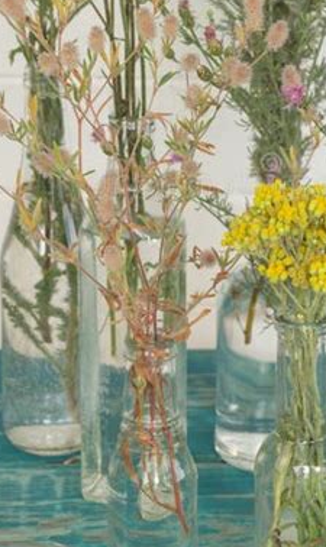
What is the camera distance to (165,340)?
907 mm

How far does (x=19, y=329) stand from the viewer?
45.5 inches

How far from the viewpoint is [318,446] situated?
87cm

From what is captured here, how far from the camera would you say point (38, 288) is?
115cm

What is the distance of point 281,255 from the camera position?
81cm

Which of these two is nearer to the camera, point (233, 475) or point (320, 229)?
point (320, 229)

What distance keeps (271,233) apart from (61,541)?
0.36 meters

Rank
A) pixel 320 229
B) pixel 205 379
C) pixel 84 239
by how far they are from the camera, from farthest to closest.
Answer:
pixel 205 379, pixel 84 239, pixel 320 229

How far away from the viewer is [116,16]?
142 centimetres

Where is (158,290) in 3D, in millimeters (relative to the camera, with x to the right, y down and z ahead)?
(-3, 10, 938)

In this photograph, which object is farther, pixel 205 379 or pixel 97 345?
pixel 205 379

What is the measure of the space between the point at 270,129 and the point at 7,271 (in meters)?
0.23

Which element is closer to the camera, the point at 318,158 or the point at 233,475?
the point at 233,475

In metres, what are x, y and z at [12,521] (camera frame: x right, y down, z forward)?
(-0.11, 0.18, 1.08)

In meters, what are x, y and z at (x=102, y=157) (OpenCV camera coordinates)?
(-0.06, -0.11, 1.47)

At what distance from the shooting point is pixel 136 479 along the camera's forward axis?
36.6 inches

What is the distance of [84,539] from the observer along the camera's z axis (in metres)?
1.06

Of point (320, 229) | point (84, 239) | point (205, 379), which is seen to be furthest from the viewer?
point (205, 379)

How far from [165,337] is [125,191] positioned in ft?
0.31

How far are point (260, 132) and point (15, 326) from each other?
0.24 m

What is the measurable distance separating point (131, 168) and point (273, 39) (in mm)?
127

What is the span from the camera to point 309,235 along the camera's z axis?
80 cm

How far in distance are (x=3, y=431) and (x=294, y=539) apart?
15.9 inches
